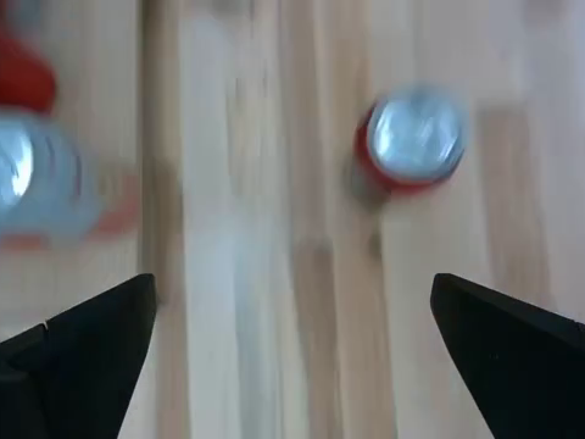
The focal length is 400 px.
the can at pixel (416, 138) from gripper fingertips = 19.6 cm.
